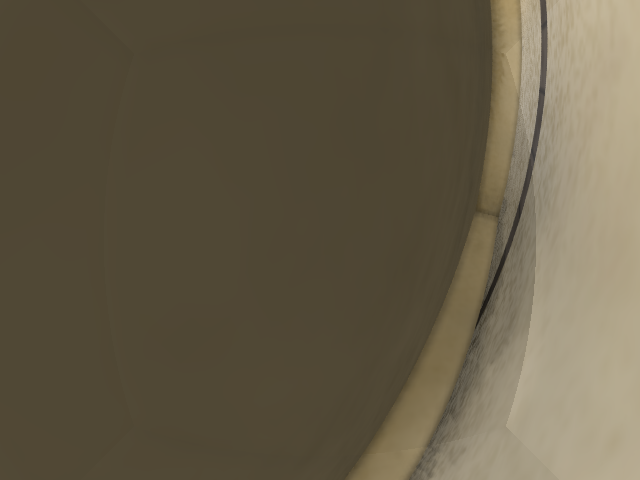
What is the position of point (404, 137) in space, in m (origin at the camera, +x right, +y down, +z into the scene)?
(0.062, -0.075, 0.185)

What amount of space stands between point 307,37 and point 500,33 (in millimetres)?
1958

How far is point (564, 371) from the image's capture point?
0.16 m

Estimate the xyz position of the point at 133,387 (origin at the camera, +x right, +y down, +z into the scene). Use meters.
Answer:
(-0.057, 0.045, 0.062)

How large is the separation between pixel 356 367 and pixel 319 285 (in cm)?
15.5

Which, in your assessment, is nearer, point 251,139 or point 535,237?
point 251,139

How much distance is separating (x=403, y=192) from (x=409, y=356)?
61.0 cm

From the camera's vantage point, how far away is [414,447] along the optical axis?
2.489 feet

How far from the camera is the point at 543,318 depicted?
0.920 feet

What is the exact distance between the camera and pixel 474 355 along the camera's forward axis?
794 millimetres

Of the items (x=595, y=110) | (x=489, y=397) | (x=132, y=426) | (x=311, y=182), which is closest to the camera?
(x=132, y=426)

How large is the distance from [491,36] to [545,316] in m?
1.68

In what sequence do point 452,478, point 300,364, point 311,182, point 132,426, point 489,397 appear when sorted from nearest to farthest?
point 132,426 < point 311,182 < point 300,364 < point 452,478 < point 489,397

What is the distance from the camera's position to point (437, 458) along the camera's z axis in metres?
0.49

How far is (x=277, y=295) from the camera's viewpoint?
0.11m

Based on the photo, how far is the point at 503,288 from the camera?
71.7 cm

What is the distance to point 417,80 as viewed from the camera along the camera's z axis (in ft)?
0.59

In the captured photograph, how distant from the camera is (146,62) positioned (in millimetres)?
44

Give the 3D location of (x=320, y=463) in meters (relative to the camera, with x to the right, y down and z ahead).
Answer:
(0.001, 0.305, 0.289)

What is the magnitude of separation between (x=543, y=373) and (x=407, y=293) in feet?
0.68

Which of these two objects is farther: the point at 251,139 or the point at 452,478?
the point at 452,478

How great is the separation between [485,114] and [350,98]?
129.5 cm

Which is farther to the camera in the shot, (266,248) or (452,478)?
(452,478)
